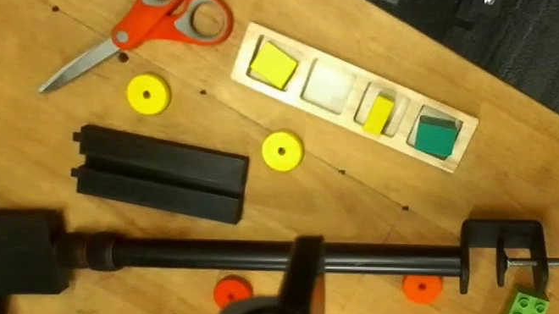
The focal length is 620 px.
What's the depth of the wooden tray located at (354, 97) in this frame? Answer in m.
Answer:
About 0.539 m
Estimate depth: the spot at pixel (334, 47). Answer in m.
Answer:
About 0.543 m
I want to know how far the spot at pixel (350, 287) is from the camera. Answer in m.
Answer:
About 0.593 m
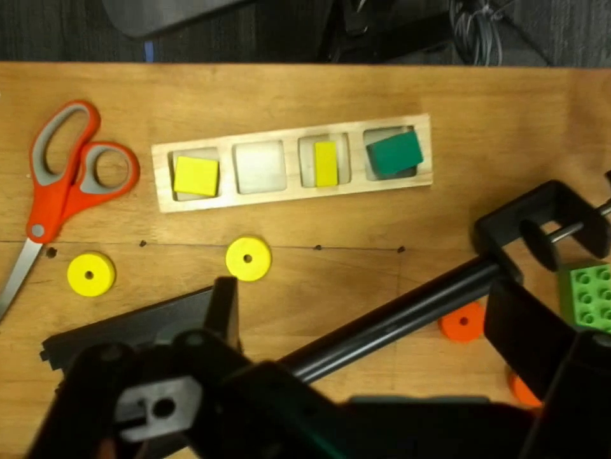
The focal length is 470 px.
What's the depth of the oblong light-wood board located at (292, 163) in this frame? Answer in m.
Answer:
About 0.361 m
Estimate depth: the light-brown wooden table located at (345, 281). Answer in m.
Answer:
About 0.387 m
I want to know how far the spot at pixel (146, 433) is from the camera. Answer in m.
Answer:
About 0.111 m
